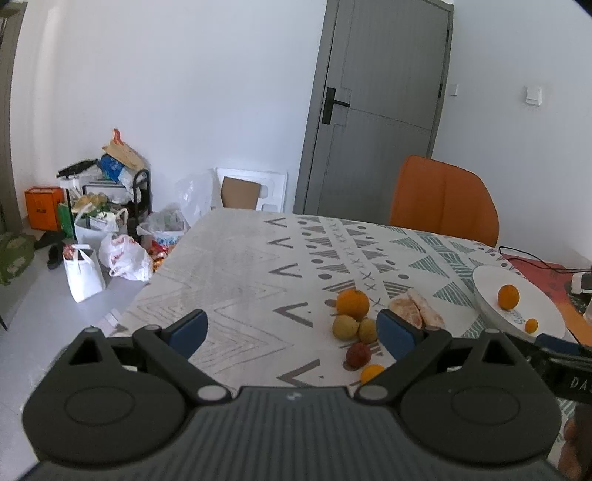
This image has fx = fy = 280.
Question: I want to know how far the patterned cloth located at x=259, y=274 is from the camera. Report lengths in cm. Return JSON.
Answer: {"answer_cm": 36}

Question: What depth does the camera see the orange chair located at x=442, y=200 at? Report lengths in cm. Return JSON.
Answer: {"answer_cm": 84}

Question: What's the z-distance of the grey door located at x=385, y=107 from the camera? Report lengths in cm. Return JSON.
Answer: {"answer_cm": 152}

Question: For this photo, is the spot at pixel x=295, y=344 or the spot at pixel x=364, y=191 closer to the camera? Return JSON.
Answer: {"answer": "spot at pixel x=295, y=344"}

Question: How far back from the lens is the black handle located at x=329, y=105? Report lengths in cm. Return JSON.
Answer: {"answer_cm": 151}

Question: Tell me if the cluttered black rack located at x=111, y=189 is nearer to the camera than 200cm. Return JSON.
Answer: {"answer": true}

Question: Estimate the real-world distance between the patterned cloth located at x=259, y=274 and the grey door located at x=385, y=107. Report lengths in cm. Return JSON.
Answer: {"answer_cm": 162}

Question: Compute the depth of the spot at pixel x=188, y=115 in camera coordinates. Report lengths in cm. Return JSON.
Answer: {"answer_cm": 149}

